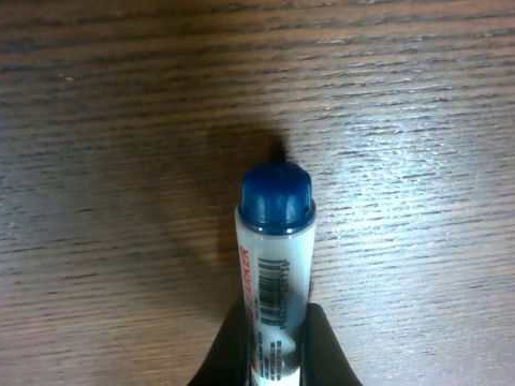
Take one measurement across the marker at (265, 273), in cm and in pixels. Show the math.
Actual span ≈ 1.4 cm
Endpoints: (241, 273), (310, 273)
Span in the image = 310 − 241 = 69 px
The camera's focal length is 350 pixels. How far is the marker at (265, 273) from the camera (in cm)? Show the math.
Distance from the camera = focal length × actual span ÷ span in the image = 350 × 1.4 ÷ 69 = 7.1 cm
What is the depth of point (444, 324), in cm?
11.2
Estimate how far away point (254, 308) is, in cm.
7.5
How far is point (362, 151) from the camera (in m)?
0.073
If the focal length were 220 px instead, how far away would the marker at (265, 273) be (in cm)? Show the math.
Distance from the camera = focal length × actual span ÷ span in the image = 220 × 1.4 ÷ 69 = 4.5 cm
